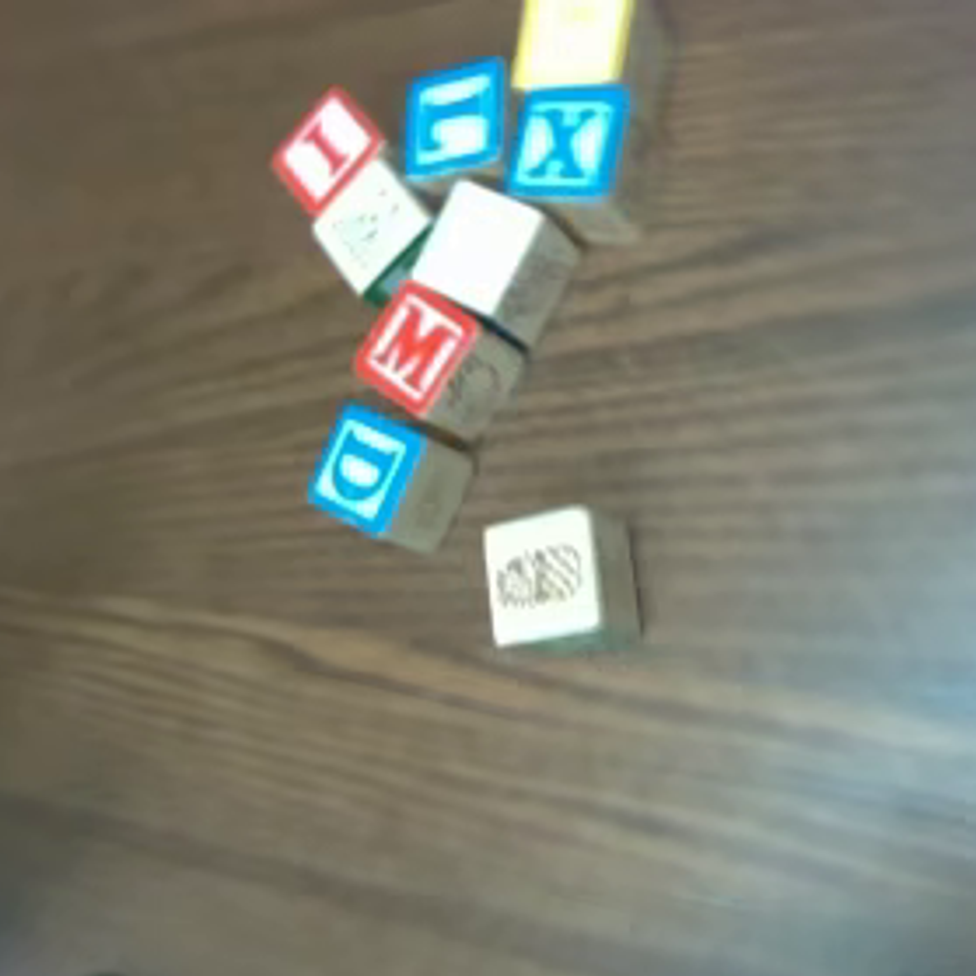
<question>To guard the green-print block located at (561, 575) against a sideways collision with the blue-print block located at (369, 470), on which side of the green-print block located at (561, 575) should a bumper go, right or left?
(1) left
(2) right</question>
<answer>1</answer>
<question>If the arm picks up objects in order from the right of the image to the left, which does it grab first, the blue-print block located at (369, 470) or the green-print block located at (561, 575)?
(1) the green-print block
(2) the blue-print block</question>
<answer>1</answer>
